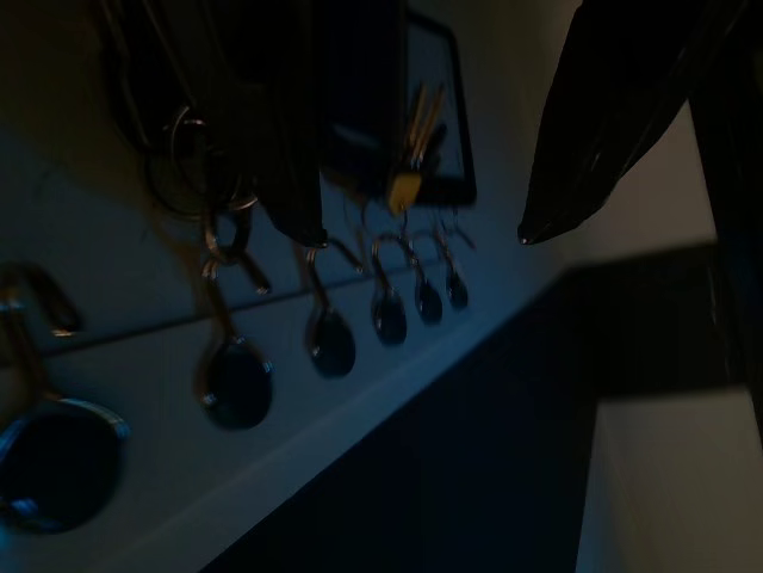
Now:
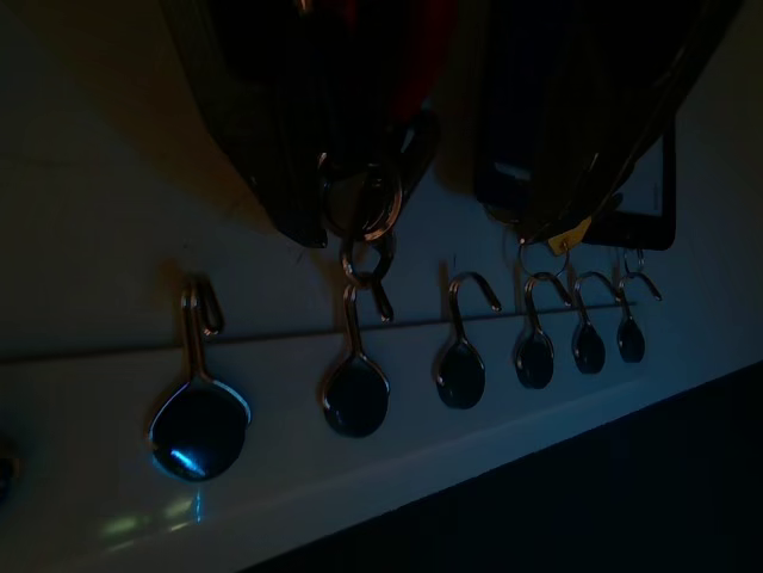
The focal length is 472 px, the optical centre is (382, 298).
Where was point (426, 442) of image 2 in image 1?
[313, 417]
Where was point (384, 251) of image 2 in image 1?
[241, 221]
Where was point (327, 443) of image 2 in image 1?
[216, 442]
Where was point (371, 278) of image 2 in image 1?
[234, 252]
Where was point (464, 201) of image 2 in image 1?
hidden
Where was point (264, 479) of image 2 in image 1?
[152, 502]
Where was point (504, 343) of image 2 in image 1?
[363, 306]
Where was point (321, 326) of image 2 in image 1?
[184, 314]
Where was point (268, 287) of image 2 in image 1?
[113, 276]
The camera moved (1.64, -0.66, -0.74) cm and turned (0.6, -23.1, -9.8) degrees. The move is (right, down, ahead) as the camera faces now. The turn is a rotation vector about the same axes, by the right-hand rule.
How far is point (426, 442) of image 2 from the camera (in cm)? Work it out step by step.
Match in image 1: (313, 417)
Lens distortion: small
With the camera's turn undone = (313, 417) rotated by (-0.6, 23.1, 9.8) degrees = (485, 427)
Disparity in x = 485 - 426 = 59 px
Pixels from centre = 485 - 382 = 103 px
Depth = (focal length · move right - pixels from centre · move ahead) / disparity = (472 · 1.64 - 103 · (-0.74)) / 59 = (774.08 - (-76.22)) / 59 = 850.3 / 59 = 14.4 cm
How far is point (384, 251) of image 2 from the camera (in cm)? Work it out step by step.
Match in image 1: (241, 221)
Lens distortion: small
With the camera's turn undone = (241, 221) rotated by (-0.6, 23.1, 9.8) degrees = (449, 222)
Disparity in x = 449 - 384 = 65 px
Pixels from centre = 449 - 382 = 67 px
Depth = (focal length · move right - pixels from centre · move ahead) / disparity = (472 · 1.64 - 67 · (-0.74)) / 65 = (774.08 - (-49.58)) / 65 = 823.66 / 65 = 12.7 cm
